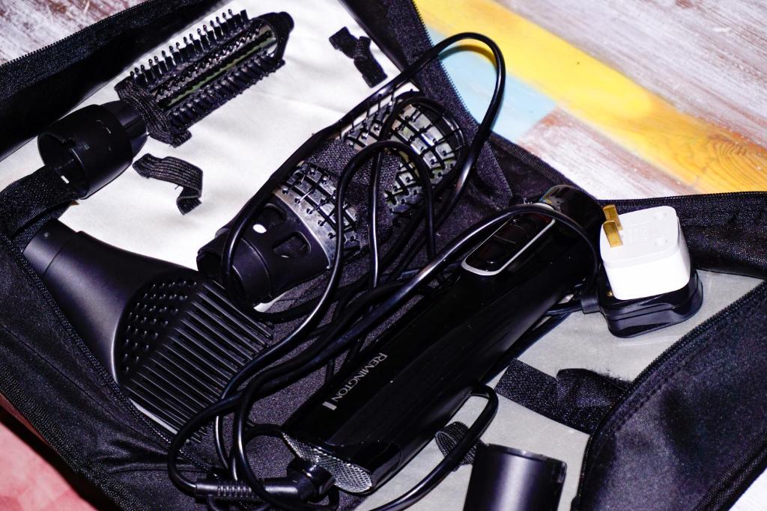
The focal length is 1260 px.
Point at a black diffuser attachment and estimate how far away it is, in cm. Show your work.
Position in the image: (312, 200)
Endpoints: (206, 274), (448, 115)
Span in pixels = sqrt((448 - 206)^2 + (274 - 115)^2) = 290 px
Actual span: about 17.3 cm
Distance = focal length * actual span / span in pixels = 1260 * 17.3 / 290 = 75.2 cm
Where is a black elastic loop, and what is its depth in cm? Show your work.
Position in the image: (563, 393)
Endpoints: (499, 383), (616, 402)
Span in pixels = sqrt((616 - 499)^2 + (402 - 383)^2) = 119 px
Actual span: about 6.8 cm
Distance = focal length * actual span / span in pixels = 1260 * 6.8 / 119 = 72.0 cm
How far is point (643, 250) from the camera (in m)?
0.700
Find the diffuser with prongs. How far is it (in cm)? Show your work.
Position in the image: (148, 321)
Endpoints: (33, 238), (228, 378)
Span in pixels = sqrt((228 - 33)^2 + (378 - 238)^2) = 240 px
Actual span: about 14.2 cm
Distance = focal length * actual span / span in pixels = 1260 * 14.2 / 240 = 74.5 cm
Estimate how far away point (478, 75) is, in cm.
92.5
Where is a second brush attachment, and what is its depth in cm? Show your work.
Position in the image: (205, 71)
Endpoints: (139, 111), (291, 19)
Span in pixels = sqrt((291 - 139)^2 + (111 - 19)^2) = 178 px
Actual span: about 11.4 cm
Distance = focal length * actual span / span in pixels = 1260 * 11.4 / 178 = 80.7 cm
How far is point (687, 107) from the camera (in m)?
0.909
